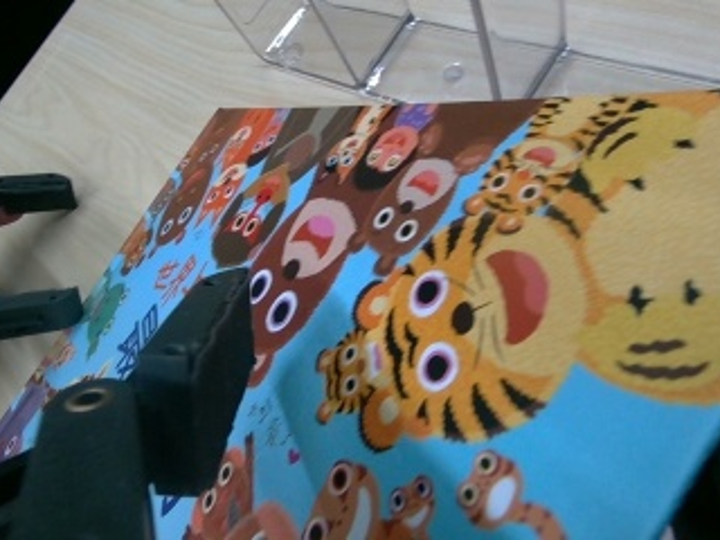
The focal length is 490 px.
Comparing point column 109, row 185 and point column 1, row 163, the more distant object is point column 1, row 163.
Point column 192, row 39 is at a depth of 0.321 metres.
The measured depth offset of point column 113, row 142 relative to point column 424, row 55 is 0.081 metres.
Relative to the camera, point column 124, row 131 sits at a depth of 0.317 metres.
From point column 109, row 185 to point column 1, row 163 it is 0.145 metres.
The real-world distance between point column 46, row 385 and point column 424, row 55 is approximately 0.248 metres.
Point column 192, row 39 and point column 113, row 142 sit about 0.087 metres from each other.
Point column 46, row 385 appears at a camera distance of 0.236 metres.
